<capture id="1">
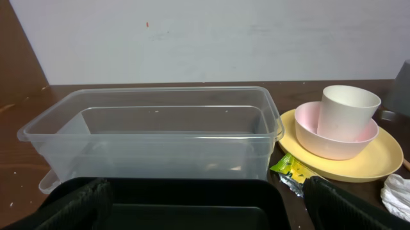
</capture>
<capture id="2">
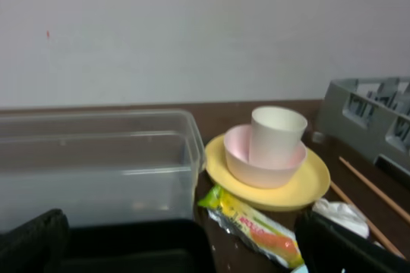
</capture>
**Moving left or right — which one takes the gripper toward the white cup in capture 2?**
Right

